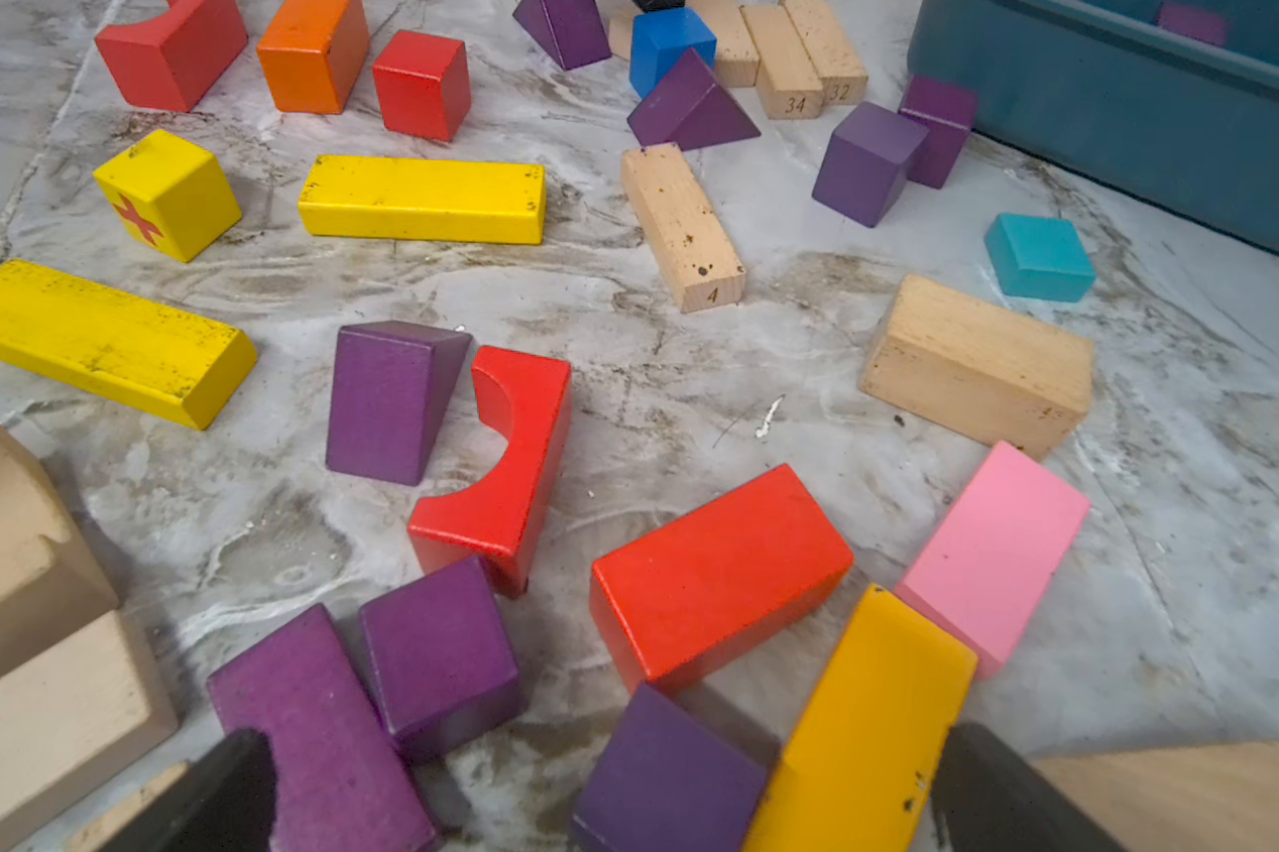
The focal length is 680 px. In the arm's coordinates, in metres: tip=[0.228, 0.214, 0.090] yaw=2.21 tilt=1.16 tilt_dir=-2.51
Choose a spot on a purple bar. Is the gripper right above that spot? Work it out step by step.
Purple bar: pixel (324, 768)
Where the gripper would land: (605, 822)
Gap right in the picture: about -0.061 m
Gap up in the picture: about 0.010 m
Picture right, in the arm's axes = (cos(yaw), sin(yaw)) = (cos(2.21), sin(2.21)) = (-0.597, 0.803)
Picture up, in the arm's axes = (-sin(yaw), cos(yaw)) = (-0.803, -0.597)
Move = gap right * picture right + gap up * picture up = -0.061 * (-0.597, 0.803) + 0.010 * (-0.803, -0.597) = (0.028, -0.055) m
Goal = tip + move = (0.228, 0.214) + (0.028, -0.055) = (0.256, 0.159) m
Distance to move = sqrt(0.028^2 + (-0.055)^2) = 0.062 m
Lined up (within 0.02 m)? 0.062 >= 0.02, so no
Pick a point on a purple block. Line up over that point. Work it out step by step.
Purple block: pixel (668, 808)
Where the gripper would land: (605, 822)
Gap right in the picture: about 0.012 m
Gap up in the picture: about 0.002 m
Picture right, in the arm's axes = (cos(yaw), sin(yaw)) = (cos(2.21), sin(2.21)) = (-0.597, 0.803)
Picture up, in the arm's axes = (-sin(yaw), cos(yaw)) = (-0.803, -0.597)
Move = gap right * picture right + gap up * picture up = 0.012 * (-0.597, 0.803) + 0.002 * (-0.803, -0.597) = (-0.009, 0.008) m
Goal = tip + move = (0.228, 0.214) + (-0.009, 0.008) = (0.219, 0.222) m
Distance to move = sqrt((-0.009)^2 + 0.008^2) = 0.012 m
Already lined up (within 0.02 m)? 0.012 < 0.02, so yes
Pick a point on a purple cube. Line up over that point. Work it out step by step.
Purple cube: pixel (439, 653)
Where the gripper would land: (605, 822)
Gap right in the picture: about -0.037 m
Gap up in the picture: about 0.029 m
Picture right, in the arm's axes = (cos(yaw), sin(yaw)) = (cos(2.21), sin(2.21)) = (-0.597, 0.803)
Picture up, in the arm's axes = (-sin(yaw), cos(yaw)) = (-0.803, -0.597)
Move = gap right * picture right + gap up * picture up = -0.037 * (-0.597, 0.803) + 0.029 * (-0.803, -0.597) = (-0.001, -0.047) m
Goal = tip + move = (0.228, 0.214) + (-0.001, -0.047) = (0.227, 0.167) m
Distance to move = sqrt((-0.001)^2 + (-0.047)^2) = 0.047 m
Already lined up (within 0.02 m)? 0.047 >= 0.02, so no
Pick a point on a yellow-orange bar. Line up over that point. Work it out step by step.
Yellow-orange bar: pixel (837, 782)
Where the gripper would land: (605, 822)
Gap right in the picture: about 0.050 m
Gap up in the picture: about 0.010 m
Picture right, in the arm's axes = (cos(yaw), sin(yaw)) = (cos(2.21), sin(2.21)) = (-0.597, 0.803)
Picture up, in the arm's axes = (-sin(yaw), cos(yaw)) = (-0.803, -0.597)
Move = gap right * picture right + gap up * picture up = 0.050 * (-0.597, 0.803) + 0.010 * (-0.803, -0.597) = (-0.038, 0.034) m
Goal = tip + move = (0.228, 0.214) + (-0.038, 0.034) = (0.190, 0.248) m
Distance to move = sqrt((-0.038)^2 + 0.034^2) = 0.051 m
Already lined up (within 0.02 m)? 0.051 >= 0.02, so no
